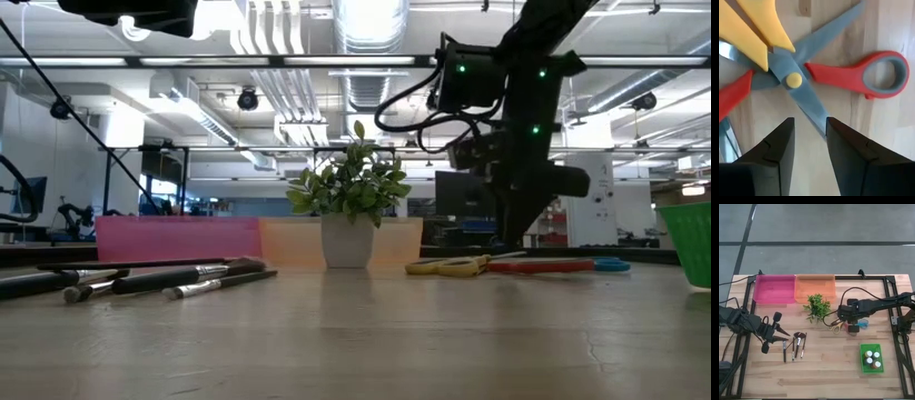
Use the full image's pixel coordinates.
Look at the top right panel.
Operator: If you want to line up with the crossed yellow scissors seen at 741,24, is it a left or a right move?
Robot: Left.
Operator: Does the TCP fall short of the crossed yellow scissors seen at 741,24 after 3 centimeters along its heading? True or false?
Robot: False.
